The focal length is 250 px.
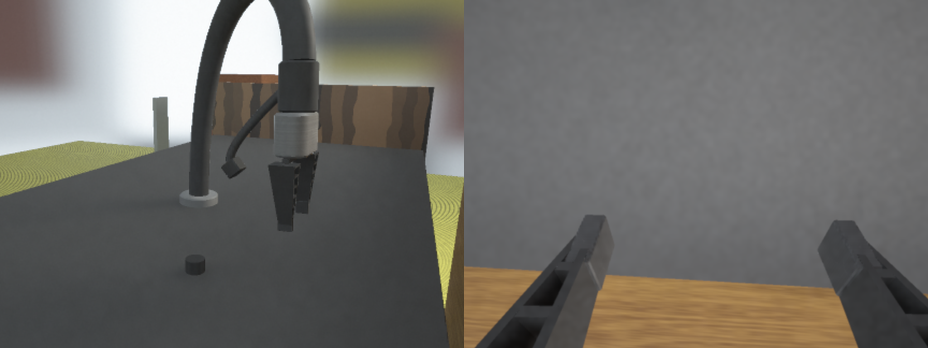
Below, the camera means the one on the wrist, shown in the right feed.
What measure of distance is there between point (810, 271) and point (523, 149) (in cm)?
29.5

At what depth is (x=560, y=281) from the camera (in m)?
0.082

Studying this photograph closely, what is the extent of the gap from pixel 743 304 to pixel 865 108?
394 millimetres

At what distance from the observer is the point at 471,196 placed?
222mm

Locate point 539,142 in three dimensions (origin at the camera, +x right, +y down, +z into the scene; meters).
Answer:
(-0.112, -0.022, 0.181)

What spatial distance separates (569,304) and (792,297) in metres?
0.472

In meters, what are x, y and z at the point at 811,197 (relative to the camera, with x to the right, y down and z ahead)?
(0.093, 0.019, 0.204)

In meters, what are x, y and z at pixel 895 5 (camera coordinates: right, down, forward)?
(0.093, -0.078, 0.120)

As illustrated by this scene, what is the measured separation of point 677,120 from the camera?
16.4cm

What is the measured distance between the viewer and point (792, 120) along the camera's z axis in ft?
0.527

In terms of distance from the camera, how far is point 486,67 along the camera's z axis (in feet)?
0.482

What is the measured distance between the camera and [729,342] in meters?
0.398

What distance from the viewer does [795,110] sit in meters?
0.156

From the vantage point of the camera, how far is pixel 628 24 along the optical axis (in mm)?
130

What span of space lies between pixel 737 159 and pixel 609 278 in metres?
0.404

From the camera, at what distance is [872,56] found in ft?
0.442

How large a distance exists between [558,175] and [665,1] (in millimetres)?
148
